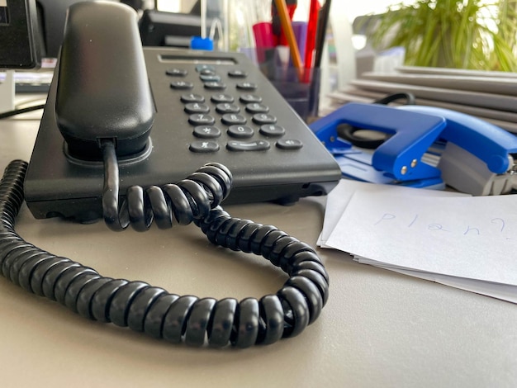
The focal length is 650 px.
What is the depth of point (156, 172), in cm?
39.6
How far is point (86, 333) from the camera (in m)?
0.307
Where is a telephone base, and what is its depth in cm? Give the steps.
Location: (173, 144)
Edge pixels: (30, 164), (310, 130)
Size in the image = √((310 - 30)² + (164 - 130)²) = 282 px
Actual size ≈ 18.2 cm
Depth = focal length × actual size / size in the image = 650 × 18.2 / 282 = 42.0 cm
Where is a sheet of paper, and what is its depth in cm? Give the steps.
Location: (357, 186)
Edge pixels: (325, 209), (466, 194)
Size in the image = √((466 - 325)² + (209 - 194)²) = 142 px
Actual size ≈ 9.9 cm
Depth = focal length × actual size / size in the image = 650 × 9.9 / 142 = 45.3 cm
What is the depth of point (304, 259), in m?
0.341
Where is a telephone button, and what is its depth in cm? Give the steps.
Location: (248, 145)
Edge pixels: (226, 145), (268, 145)
Size in the image = 268 - 226 = 42 px
Actual size ≈ 2.8 cm
Depth = focal length × actual size / size in the image = 650 × 2.8 / 42 = 43.3 cm
